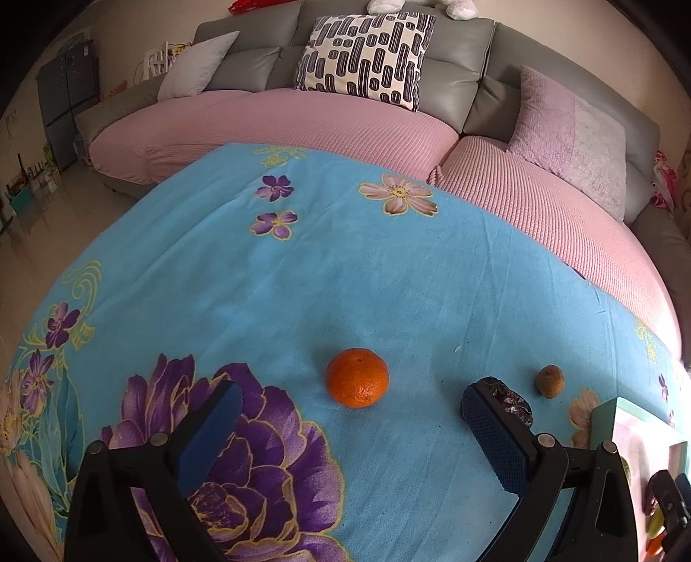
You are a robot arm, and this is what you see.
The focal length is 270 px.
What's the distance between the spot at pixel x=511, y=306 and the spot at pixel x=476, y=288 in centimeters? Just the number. 3.7
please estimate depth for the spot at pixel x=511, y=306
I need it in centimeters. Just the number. 20.0
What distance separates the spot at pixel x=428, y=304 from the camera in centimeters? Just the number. 19.2
